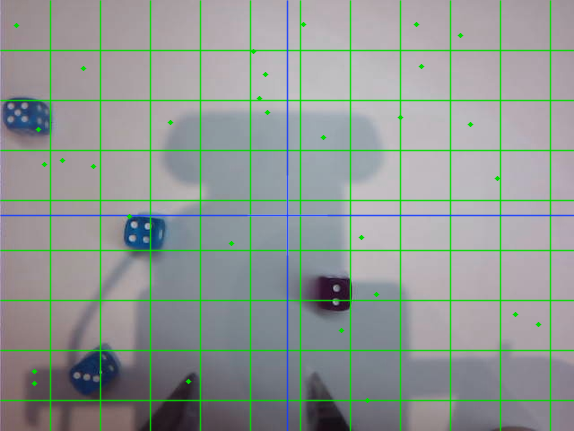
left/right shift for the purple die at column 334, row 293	right: 0.9 inches
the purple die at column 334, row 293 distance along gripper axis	1.9 inches
